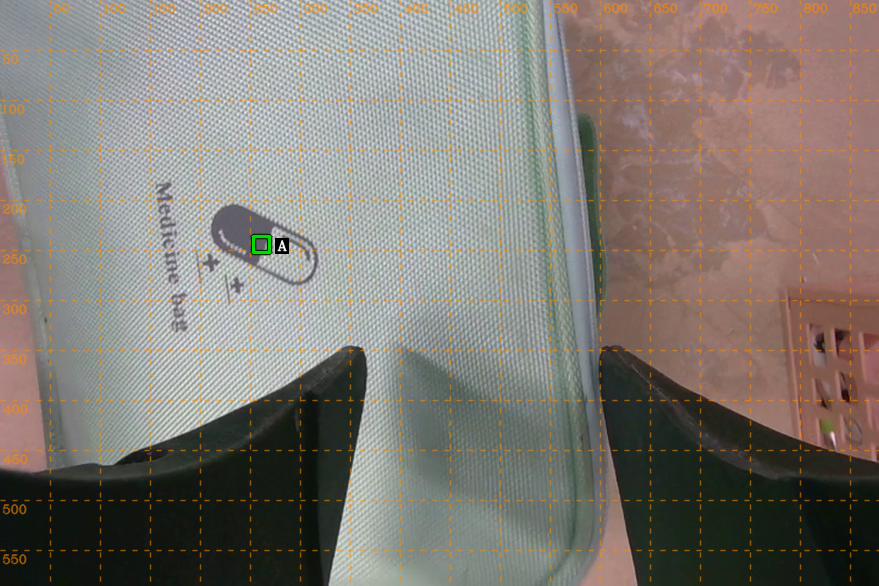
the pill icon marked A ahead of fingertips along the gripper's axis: 4.6 cm
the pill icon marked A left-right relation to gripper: left
